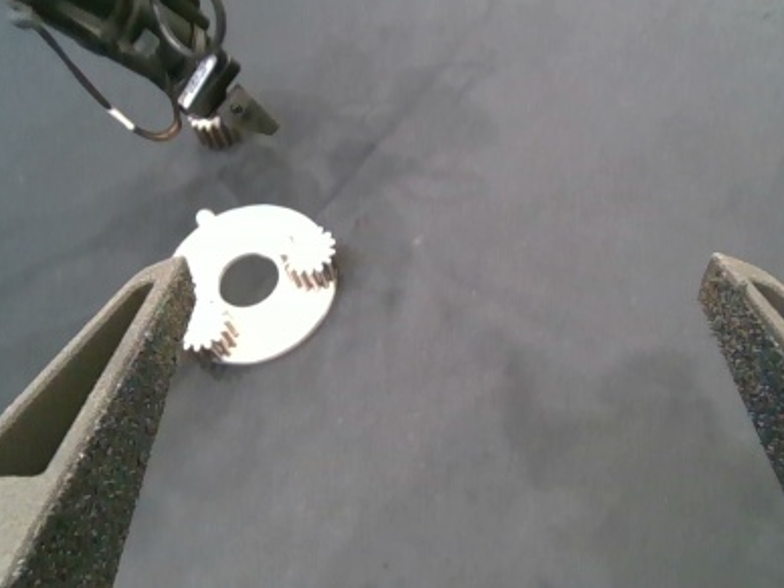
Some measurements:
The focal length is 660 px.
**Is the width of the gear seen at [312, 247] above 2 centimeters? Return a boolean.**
true

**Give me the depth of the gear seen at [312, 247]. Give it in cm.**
49.4 centimeters

